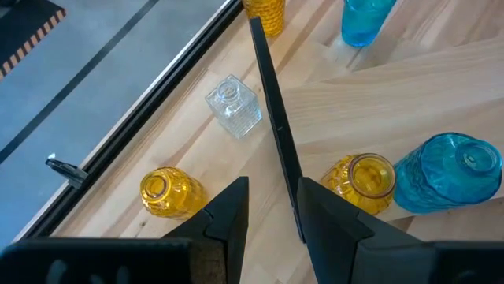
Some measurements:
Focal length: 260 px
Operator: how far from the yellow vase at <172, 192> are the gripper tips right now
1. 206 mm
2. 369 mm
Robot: 1
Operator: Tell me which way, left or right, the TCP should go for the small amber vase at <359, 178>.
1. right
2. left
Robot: 1
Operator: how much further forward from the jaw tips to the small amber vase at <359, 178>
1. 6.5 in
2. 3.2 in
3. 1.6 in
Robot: 2
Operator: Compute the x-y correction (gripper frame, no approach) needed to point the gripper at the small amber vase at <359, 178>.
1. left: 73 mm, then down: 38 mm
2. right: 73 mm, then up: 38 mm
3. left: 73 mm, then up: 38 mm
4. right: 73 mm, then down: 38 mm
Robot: 4
